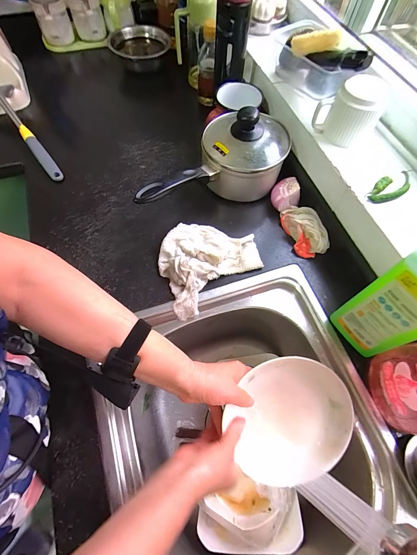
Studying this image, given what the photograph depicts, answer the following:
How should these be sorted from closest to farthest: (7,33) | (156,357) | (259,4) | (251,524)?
(156,357)
(251,524)
(259,4)
(7,33)

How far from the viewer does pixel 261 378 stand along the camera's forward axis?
38.4 centimetres

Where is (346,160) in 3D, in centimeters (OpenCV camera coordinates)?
(25.2, -21.1, 49.4)

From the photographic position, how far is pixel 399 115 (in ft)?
1.55

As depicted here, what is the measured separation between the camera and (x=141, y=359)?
0.31 m

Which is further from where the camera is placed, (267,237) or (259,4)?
(259,4)

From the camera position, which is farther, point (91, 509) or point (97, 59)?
point (97, 59)

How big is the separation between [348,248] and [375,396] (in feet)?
0.81

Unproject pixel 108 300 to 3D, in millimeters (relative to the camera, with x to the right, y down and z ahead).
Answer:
(-118, 28, 316)

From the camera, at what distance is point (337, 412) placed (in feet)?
1.24

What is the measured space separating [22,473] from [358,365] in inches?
17.97

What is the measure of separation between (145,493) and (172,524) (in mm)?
39

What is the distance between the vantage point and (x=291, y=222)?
1.672ft

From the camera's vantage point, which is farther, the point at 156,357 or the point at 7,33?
the point at 7,33

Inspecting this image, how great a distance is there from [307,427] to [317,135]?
19.68 inches

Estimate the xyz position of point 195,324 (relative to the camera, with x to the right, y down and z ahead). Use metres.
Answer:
(-0.022, 0.085, 0.466)

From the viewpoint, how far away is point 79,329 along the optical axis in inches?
11.45

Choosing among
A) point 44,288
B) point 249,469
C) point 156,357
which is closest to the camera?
point 44,288

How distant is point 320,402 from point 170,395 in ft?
1.02

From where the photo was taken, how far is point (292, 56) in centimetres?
52.7

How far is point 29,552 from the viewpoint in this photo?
21.8 cm

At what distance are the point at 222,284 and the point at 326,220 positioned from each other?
0.755 ft

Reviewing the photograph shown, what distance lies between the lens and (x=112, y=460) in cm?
34.2
